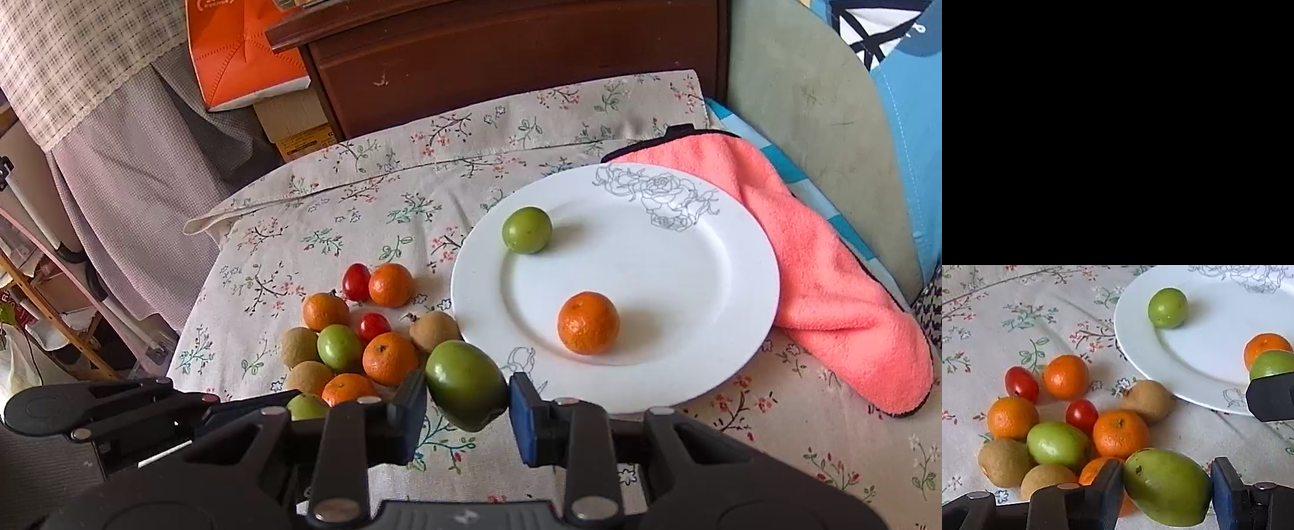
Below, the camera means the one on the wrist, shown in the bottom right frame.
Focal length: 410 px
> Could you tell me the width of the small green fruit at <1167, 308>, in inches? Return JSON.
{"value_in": 1.2}
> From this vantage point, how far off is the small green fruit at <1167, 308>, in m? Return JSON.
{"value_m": 0.301}
